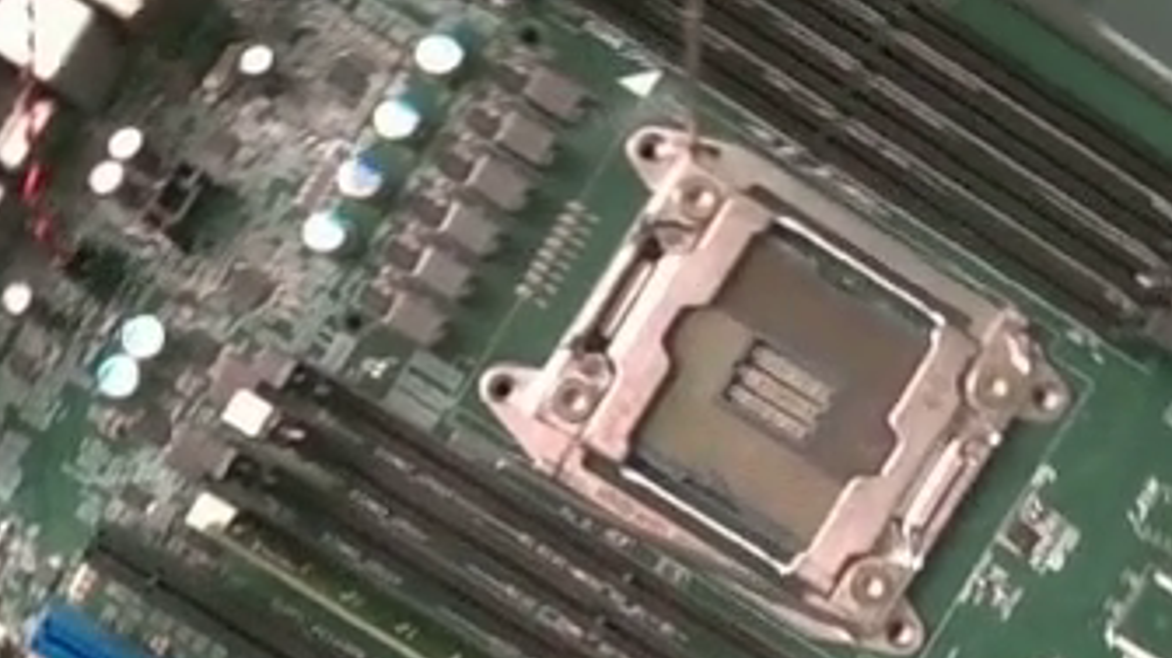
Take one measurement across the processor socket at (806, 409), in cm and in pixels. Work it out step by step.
Physical span ≈ 8.4 cm
Edges: (600, 283), (958, 502)
Apparent span = sqrt((958 - 600)^2 + (502 - 283)^2) = 420 px
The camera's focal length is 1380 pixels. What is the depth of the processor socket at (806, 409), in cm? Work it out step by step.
Distance from the camera = focal length * physical span / apparent span = 1380 * 8.4 / 420 = 27.6 cm
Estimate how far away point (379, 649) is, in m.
0.280
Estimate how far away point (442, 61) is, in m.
0.268
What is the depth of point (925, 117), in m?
0.276
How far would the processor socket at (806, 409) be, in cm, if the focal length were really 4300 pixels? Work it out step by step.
Distance from the camera = focal length * physical span / apparent span = 4300 * 8.4 / 420 = 86.0 cm
